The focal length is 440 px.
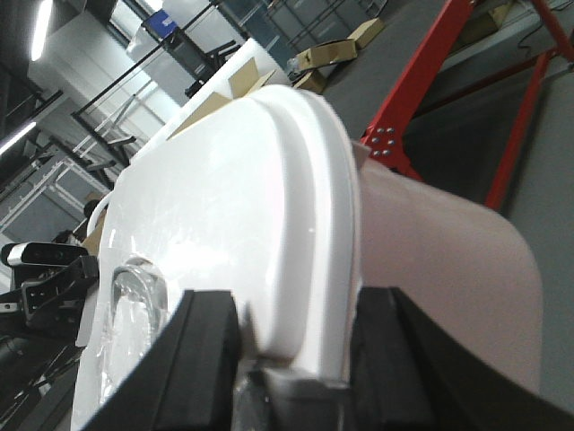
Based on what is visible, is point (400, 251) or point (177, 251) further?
point (177, 251)

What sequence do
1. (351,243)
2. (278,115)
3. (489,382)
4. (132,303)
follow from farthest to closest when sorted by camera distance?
(132,303) > (278,115) > (351,243) > (489,382)

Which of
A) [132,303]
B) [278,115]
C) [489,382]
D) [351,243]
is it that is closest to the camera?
[489,382]

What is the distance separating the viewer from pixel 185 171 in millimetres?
189

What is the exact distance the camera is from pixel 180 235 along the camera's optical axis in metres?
0.17

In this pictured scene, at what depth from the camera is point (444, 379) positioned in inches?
2.91

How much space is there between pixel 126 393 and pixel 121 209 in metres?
0.19

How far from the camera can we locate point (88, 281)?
0.39 m

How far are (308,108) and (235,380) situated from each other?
0.08 m

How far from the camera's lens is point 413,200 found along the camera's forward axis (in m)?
0.15

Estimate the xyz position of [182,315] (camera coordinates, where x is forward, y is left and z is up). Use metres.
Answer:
(0.096, 0.022, -0.024)

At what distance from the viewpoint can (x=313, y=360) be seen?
0.11 meters

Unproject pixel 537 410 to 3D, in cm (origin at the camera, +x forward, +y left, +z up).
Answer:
(6.5, -3.6, -3.0)

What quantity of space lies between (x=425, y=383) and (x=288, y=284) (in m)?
0.04

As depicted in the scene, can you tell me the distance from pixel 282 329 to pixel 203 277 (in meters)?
0.04

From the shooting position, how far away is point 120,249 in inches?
9.15

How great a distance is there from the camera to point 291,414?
0.10m

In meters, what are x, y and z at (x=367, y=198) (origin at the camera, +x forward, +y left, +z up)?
(0.130, -0.024, 0.001)

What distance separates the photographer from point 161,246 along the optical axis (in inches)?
7.20

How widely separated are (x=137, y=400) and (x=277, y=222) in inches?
2.20

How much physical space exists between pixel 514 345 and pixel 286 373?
0.11 m

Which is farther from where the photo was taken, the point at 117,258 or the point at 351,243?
the point at 117,258

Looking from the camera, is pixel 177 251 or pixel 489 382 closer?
pixel 489 382
